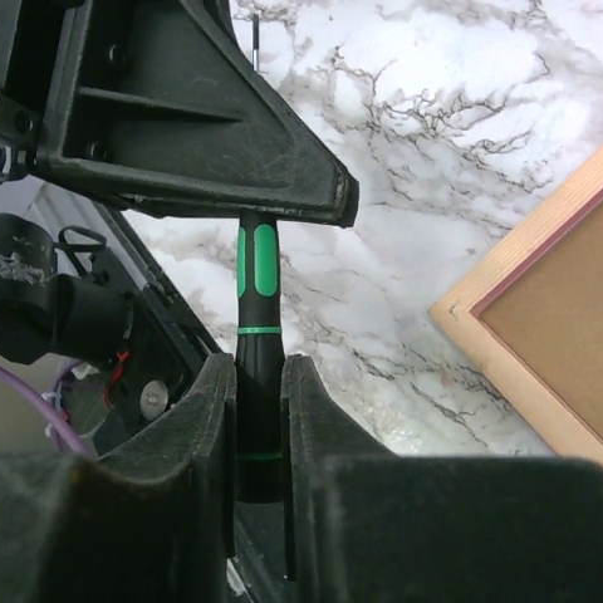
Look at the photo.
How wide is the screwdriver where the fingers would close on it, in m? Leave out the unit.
0.014
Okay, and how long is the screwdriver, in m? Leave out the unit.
0.079
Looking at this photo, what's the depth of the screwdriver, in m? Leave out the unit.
0.139
